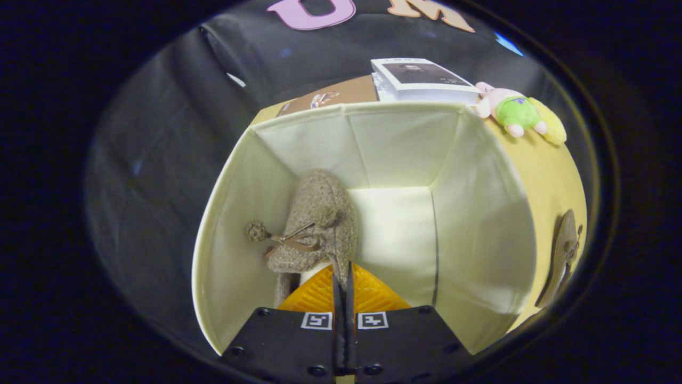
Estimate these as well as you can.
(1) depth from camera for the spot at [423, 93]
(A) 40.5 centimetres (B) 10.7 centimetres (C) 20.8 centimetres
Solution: C
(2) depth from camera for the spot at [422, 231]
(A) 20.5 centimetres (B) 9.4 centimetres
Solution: A
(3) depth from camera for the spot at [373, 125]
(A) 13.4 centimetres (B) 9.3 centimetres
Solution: A
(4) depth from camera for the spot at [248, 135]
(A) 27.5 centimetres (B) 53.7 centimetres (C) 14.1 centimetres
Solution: C
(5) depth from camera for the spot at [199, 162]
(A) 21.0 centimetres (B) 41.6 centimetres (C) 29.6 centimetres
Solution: B
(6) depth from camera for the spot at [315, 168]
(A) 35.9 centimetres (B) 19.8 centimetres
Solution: B
